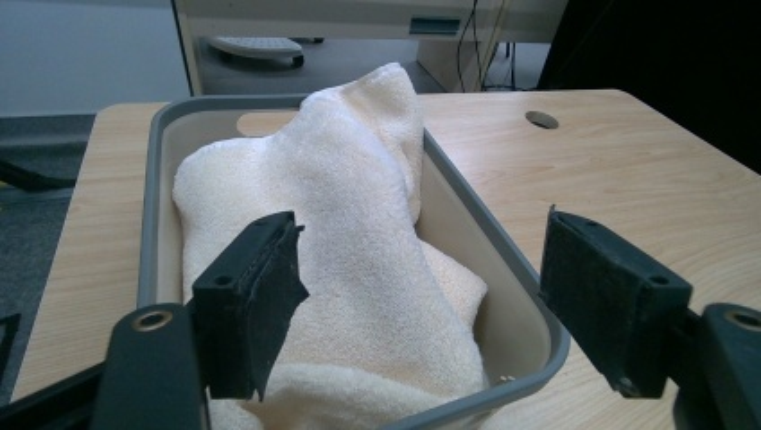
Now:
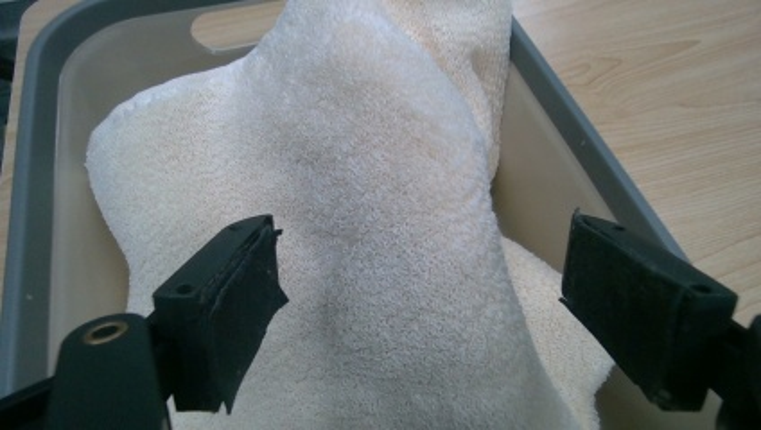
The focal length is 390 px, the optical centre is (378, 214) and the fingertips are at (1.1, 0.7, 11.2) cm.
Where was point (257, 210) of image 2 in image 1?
[280, 208]
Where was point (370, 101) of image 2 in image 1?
[347, 149]
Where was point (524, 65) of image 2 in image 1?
[434, 156]
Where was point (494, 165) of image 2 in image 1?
[417, 211]
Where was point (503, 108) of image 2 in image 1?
[421, 177]
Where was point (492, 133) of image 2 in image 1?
[415, 188]
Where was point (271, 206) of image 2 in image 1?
[289, 205]
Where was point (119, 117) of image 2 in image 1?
[204, 151]
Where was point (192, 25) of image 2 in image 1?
[239, 120]
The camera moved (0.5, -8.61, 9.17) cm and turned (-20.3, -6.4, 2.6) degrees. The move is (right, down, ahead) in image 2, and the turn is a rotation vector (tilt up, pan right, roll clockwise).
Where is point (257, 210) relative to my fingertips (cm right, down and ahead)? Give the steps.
Match in image 1: (280, 208)
Lens distortion: small
With the camera's turn undone = (280, 208) rotated by (20.3, 6.4, -2.6) degrees = (317, 68)
Parallax in y = 68 - 210 = -142 px
Pixels from centre = 68 - 214 = -146 px
Depth = (focal length × move down - pixels from centre × move ahead) / parallax = (390 × (-8.61) - (-146) × 9.17) / (-142) = (-3357.9 - (-1338.82)) / (-142) = -2019.08 / (-142) = 14.2 cm
Right of the camera = (x - centre x) × depth / focal length = (257 - 378) × 14.2 / 390 = -4.4 cm
Down from the camera = (y - centre y) × depth / focal length = (210 - 214) × 14.2 / 390 = -0.1 cm
From the fingertips = (right, down, depth) - fingertips = (-4.4, -0.1, 14.2) - (1.1, 0.7, 11.2) = (-5.5, -0.8, 3.0) cm
Is that point where the fingertips would close? no
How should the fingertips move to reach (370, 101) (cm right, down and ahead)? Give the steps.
Match in image 1: (347, 149)
Lens distortion: small
With the camera's turn undone = (347, 149) rotated by (20.3, 6.4, -2.6) degrees = (383, -8)
Parallax in y = -8 - 101 = -109 px
Pixels from centre = -8 - 214 = -222 px
Depth = (focal length × move down - pixels from centre × move ahead) / parallax = (390 × (-8.61) - (-222) × 9.17) / (-109) = (-3357.9 - (-2035.74)) / (-109) = -1322.16 / (-109) = 12.1 cm
Right of the camera = (x - centre x) × depth / focal length = (370 - 378) × 12.1 / 390 = -0.2 cm
Down from the camera = (y - centre y) × depth / focal length = (101 - 214) × 12.1 / 390 = -3.5 cm
From the fingertips = (right, down, depth) - fingertips = (-0.2, -3.5, 12.1) - (1.1, 0.7, 11.2) = (-1.3, -4.2, 0.9) cm
Is that point where the fingertips would close? no
